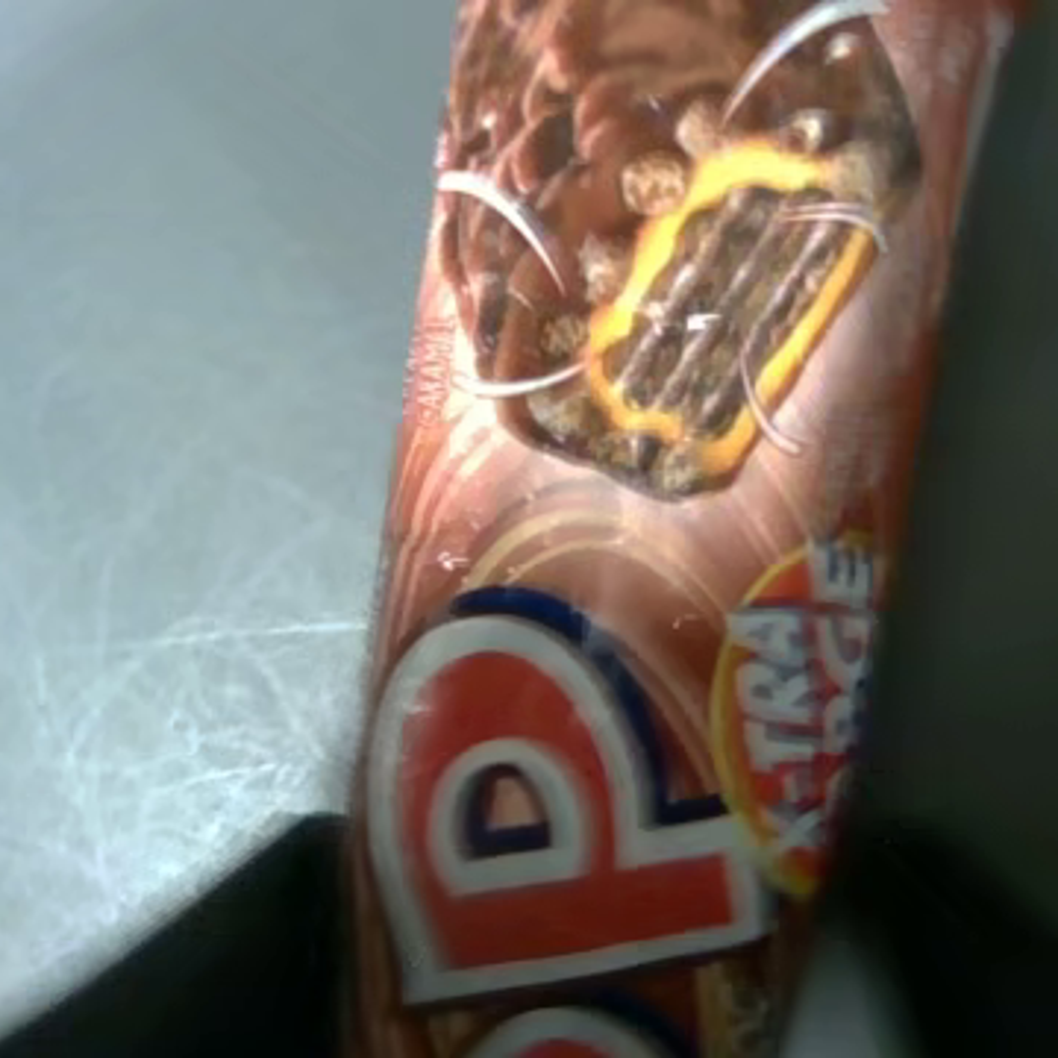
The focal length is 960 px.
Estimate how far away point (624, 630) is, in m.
0.08
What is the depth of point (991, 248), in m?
0.09
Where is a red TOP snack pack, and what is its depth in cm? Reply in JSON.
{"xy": [703, 148], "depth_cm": 7.4}
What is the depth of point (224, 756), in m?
0.10
